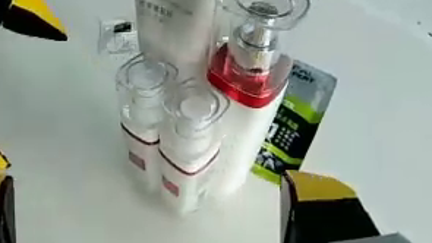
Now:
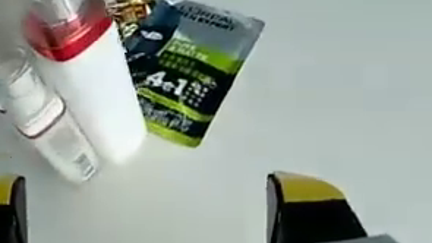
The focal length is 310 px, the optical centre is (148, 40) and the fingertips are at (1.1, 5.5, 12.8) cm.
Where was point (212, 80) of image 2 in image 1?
[298, 126]
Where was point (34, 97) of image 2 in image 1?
[210, 137]
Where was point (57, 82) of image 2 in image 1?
[237, 126]
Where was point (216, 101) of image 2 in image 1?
[303, 148]
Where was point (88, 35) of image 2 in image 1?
[278, 88]
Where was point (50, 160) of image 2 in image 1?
[184, 193]
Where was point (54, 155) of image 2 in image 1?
[192, 190]
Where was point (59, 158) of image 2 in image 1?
[193, 192]
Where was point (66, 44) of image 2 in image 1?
[263, 94]
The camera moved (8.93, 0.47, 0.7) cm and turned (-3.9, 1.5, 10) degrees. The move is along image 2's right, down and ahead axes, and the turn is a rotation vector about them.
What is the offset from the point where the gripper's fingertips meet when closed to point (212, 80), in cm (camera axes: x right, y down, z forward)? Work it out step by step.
Match in image 1: (298, 126)
Lens distortion: too large to triangulate
Estimated depth ≈ 25.6 cm
Right of the camera = (x − centre x) × depth ÷ focal length = (212 − 148) × 25.6 ÷ 310 = 5.3 cm
Down from the camera = (y − centre y) × depth ÷ focal length = (80 − 40) × 25.6 ÷ 310 = 3.3 cm
From the fingertips = (right, down, depth) − fingertips = (5.3, 3.3, 25.6) − (1.1, 5.5, 12.8) = (4.2, -2.2, 12.8) cm
Would the fingertips close on that exact spot? no
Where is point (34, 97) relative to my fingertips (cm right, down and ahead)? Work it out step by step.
Match in image 1: (210, 137)
Lens distortion: small
Without the rotation = (210, 137) rotated by (3.9, -1.5, -10) degrees = (214, 103)
Shift in x = 214 − 34 = 180 px
Pixels from centre = 214 − 148 = 66 px
Depth = (focal length × move right − pixels from centre × move ahead) ÷ shift = (310 × 8.93 − 66 × 0.7) ÷ 180 = (2768.3 − 46.2) ÷ 180 = 2722.1 ÷ 180 = 15.1 cm
Right of the camera ≈ -5.9 cm
Down from the camera ≈ 2.9 cm
From the fingertips = (right, down, depth) − fingertips = (-5.9, 2.9, 15.1) − (1.1, 5.5, 12.8) = (-7.0, -2.6, 2.3) cm
Would the fingertips close on that exact spot? no
